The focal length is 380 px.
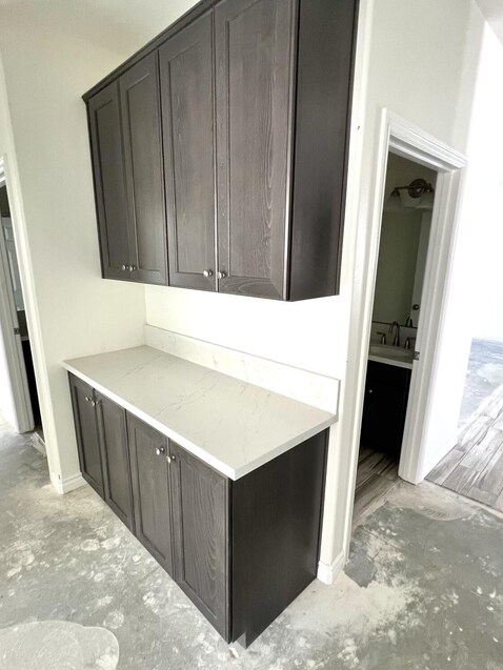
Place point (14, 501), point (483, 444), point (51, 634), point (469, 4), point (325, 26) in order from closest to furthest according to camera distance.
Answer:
point (325, 26), point (51, 634), point (469, 4), point (14, 501), point (483, 444)

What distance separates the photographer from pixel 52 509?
223 cm

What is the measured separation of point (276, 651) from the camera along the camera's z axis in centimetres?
147

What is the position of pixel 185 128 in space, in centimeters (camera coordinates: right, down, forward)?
(-27, -83, 154)

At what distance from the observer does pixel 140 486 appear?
178 centimetres

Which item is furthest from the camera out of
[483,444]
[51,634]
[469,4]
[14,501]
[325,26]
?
[483,444]

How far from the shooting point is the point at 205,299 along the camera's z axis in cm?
213

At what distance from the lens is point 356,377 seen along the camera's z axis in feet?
5.21

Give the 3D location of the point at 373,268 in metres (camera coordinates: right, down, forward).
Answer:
(0.49, -0.26, 1.56)

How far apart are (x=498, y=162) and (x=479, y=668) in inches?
106

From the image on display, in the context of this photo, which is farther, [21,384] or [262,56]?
[21,384]

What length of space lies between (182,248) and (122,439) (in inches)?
38.7

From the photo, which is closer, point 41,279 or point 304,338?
point 304,338

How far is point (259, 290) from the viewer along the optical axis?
1353 mm

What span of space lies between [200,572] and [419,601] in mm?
1034

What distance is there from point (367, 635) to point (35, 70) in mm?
3128

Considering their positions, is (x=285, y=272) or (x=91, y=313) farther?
(x=91, y=313)

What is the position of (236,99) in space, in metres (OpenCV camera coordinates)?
(-0.06, -0.80, 1.32)

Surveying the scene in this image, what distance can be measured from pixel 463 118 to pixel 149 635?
111 inches

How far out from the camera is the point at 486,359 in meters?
5.48

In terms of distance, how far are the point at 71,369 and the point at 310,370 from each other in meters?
1.43

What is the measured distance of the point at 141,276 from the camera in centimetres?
199

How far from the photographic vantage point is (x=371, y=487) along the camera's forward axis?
251 cm
